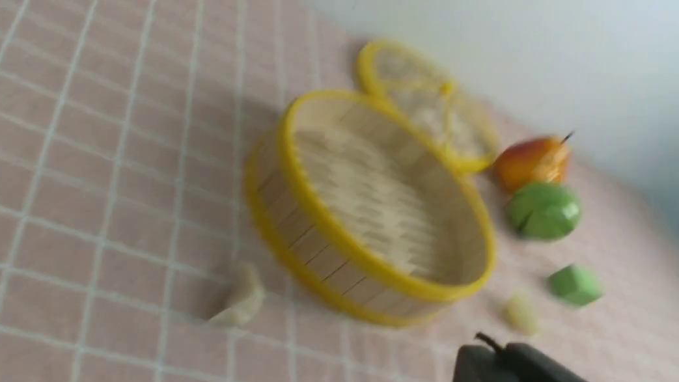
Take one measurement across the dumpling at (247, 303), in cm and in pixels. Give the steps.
Real size ≈ 2.5 cm
Edge pixels: (231, 293), (258, 310)
Apparent size = √((258 - 231)² + (310 - 293)²) = 32 px
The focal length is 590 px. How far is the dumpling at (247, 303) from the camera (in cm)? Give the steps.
Distance from the camera = focal length × real size / apparent size = 590 × 2.5 / 32 = 46.1 cm
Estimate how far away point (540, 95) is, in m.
0.880
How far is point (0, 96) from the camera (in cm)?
42.2
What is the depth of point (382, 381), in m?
0.481
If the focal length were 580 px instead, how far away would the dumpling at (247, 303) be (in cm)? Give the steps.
Distance from the camera = focal length × real size / apparent size = 580 × 2.5 / 32 = 45.3 cm
